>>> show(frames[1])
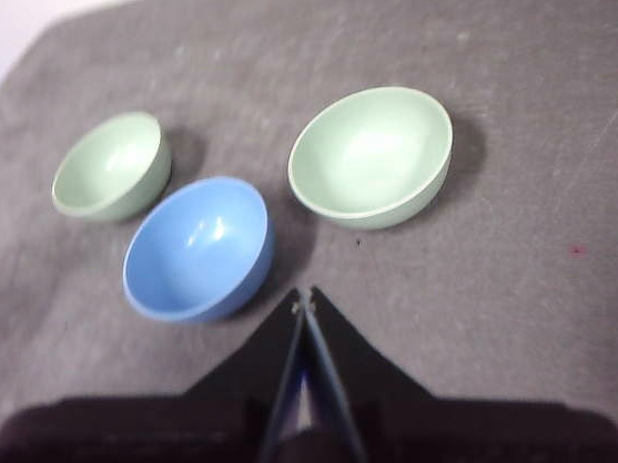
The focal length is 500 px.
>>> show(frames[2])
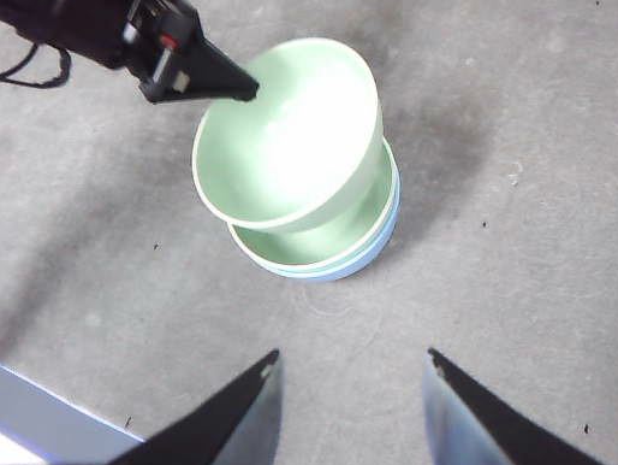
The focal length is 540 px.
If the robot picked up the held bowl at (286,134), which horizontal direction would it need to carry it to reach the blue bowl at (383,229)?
right
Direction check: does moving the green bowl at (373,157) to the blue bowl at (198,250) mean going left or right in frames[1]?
left
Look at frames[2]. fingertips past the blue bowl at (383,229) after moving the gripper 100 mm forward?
no
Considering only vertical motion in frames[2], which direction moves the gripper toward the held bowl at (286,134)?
up
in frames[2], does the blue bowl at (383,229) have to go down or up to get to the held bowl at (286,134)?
up
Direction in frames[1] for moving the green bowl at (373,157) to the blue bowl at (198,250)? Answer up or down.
down
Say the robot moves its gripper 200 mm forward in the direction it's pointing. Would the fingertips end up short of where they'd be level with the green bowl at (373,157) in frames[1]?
yes
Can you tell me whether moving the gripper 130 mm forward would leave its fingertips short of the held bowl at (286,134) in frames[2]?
yes
